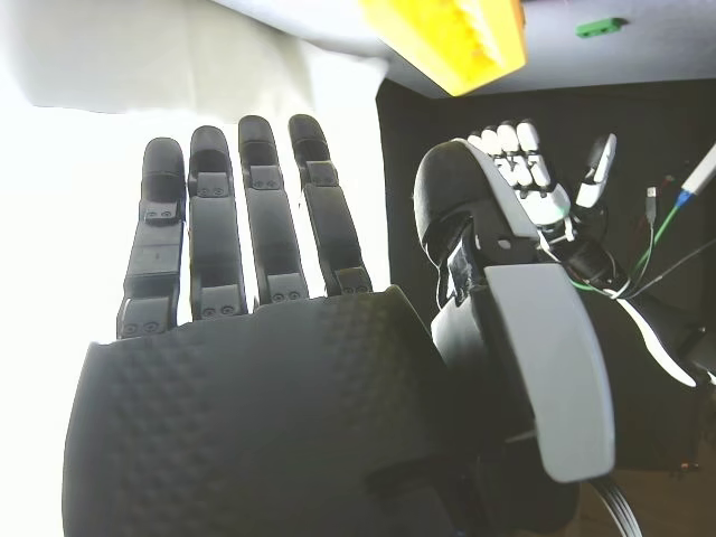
Camera-to-surface at (60, 330) range?
359 millimeters
If you measured from the camera, would the surface at (24, 212) or the surface at (383, 64) be closer?
the surface at (24, 212)
I want to know how far the surface at (5, 347) is from the camera.
330 millimeters
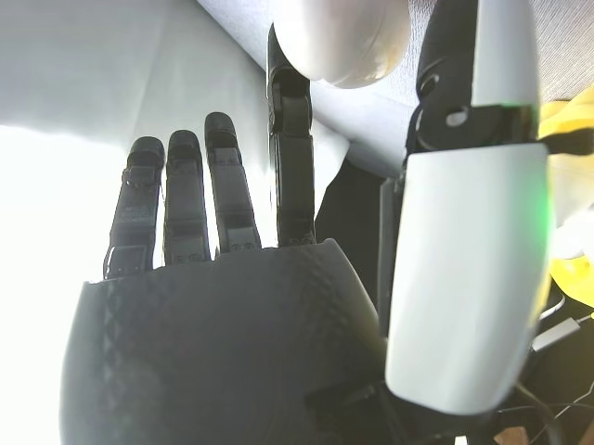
Camera-to-surface at (194, 54) range?
278 millimeters
If you measured from the camera, would the surface at (33, 197) or the surface at (216, 47) be closer?
the surface at (33, 197)
I want to know how far the surface at (119, 30) is from the camera.
225 millimeters
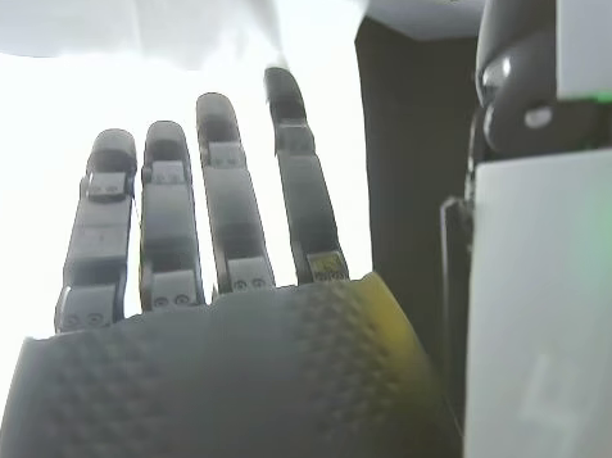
Camera-to-surface at (166, 7) range?
444 millimeters
If you measured from the camera, would the surface at (4, 30) or the surface at (348, 64) be closer?
the surface at (4, 30)
I want to know how far the surface at (386, 122) is from the camera.
751 millimeters
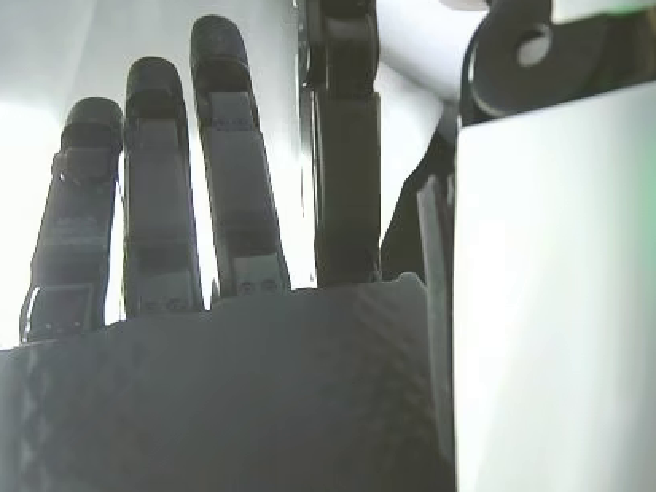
Camera-to-surface at (50, 110) range?
263 millimeters
I want to know how far the surface at (27, 82) is from the camera.
253 millimeters
